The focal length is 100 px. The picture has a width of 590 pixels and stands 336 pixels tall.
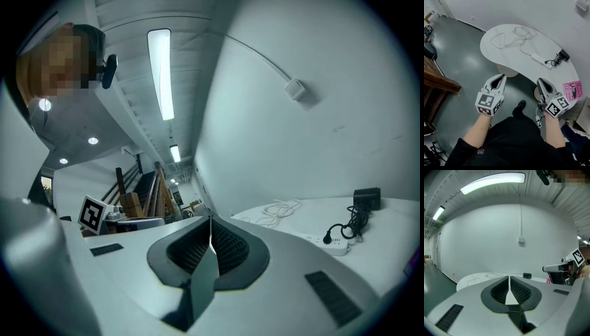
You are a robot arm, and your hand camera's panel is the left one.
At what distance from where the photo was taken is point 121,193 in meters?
2.334

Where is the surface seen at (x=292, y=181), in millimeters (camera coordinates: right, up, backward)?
(546, -96, -548)

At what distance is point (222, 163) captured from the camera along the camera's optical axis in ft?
4.941

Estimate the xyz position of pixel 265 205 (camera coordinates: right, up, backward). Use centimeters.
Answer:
(44.8, -30.6, -70.9)

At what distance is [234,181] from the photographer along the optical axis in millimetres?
1335

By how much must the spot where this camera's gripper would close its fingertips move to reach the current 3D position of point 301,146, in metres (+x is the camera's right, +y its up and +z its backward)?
(0.513, 0.173, -0.324)

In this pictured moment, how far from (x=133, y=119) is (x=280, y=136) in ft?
6.210

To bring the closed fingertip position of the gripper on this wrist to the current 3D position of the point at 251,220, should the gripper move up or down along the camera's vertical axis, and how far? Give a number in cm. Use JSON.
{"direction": "down", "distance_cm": 30.5}

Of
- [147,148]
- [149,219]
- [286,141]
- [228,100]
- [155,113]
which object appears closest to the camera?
[149,219]

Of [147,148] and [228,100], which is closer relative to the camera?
[228,100]

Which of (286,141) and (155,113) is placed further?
(155,113)

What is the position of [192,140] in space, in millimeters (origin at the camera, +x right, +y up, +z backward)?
(-521, 811, -2841)

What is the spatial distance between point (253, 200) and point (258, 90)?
1.037 m

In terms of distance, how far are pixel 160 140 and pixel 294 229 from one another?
2.822 meters

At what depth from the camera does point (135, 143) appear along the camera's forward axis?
1.709 meters

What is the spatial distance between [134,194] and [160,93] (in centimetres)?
116.8

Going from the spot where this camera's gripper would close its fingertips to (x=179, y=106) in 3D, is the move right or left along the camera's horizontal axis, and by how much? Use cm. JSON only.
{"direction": "left", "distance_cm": 56.0}

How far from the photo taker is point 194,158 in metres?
3.471

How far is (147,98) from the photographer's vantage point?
118.3 centimetres

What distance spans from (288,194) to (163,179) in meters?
2.964

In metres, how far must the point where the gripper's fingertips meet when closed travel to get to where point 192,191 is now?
4.766

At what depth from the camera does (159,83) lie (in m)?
0.794

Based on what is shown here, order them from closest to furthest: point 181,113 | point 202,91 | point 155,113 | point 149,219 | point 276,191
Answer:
point 149,219
point 276,191
point 202,91
point 155,113
point 181,113

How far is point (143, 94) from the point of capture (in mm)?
1098

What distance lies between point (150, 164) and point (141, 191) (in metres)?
1.728

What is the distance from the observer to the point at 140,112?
135.3 centimetres

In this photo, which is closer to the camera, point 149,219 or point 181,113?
point 149,219
